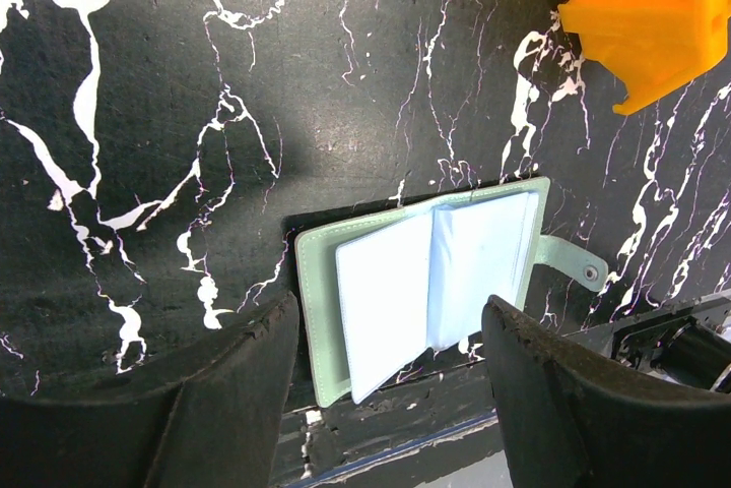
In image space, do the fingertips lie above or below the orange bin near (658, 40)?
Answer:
below
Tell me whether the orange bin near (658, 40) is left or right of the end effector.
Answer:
right
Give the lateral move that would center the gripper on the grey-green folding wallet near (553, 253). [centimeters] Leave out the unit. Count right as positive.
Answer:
10.7
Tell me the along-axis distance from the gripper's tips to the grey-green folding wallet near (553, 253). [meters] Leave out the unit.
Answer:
0.100
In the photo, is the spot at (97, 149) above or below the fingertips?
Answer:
above
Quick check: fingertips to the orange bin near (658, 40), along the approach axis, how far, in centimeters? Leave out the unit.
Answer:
10.0
